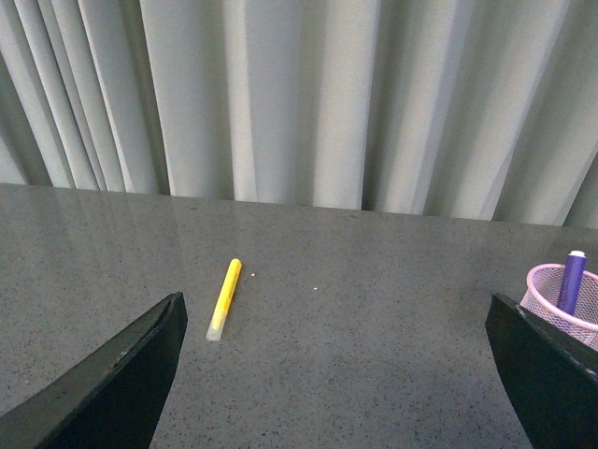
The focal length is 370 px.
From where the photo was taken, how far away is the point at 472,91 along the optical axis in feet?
1.913

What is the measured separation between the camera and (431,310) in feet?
1.505

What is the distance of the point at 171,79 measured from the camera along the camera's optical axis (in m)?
0.569

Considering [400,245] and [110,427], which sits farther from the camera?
[400,245]

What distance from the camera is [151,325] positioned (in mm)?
82

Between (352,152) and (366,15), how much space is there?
0.196m

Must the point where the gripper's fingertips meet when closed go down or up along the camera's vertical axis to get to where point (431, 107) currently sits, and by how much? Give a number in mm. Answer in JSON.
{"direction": "up", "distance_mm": 206}

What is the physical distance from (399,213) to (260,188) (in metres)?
0.254

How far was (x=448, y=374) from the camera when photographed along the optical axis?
37.8 cm

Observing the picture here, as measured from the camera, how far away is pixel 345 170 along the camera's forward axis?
0.631 m

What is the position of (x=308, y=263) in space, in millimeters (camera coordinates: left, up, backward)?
(-14, -47, -530)

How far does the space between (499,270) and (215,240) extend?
0.421 m

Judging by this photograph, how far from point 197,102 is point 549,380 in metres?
0.621

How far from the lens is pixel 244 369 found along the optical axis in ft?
1.215

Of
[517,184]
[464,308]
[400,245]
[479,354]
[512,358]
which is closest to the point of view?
[512,358]

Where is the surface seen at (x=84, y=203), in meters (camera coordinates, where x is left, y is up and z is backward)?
(0.374, 0.046, -0.647)

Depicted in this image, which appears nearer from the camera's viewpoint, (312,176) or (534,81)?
(534,81)

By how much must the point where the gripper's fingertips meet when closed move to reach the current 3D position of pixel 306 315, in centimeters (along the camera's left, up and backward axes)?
(-0.1, -7.9, -33.8)

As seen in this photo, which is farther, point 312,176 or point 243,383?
point 312,176

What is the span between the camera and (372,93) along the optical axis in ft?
1.859

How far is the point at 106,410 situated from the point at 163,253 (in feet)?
1.625

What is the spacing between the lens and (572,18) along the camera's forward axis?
1.689 ft

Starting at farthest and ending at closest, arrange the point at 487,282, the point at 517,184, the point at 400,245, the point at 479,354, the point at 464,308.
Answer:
1. the point at 517,184
2. the point at 400,245
3. the point at 487,282
4. the point at 464,308
5. the point at 479,354

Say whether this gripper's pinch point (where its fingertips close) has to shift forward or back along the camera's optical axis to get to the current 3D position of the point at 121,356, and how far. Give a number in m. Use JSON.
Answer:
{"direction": "back", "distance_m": 0.029}

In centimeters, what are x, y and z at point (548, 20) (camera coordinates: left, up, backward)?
(-32.8, 27.5, -48.6)

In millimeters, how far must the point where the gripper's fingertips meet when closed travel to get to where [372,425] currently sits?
277
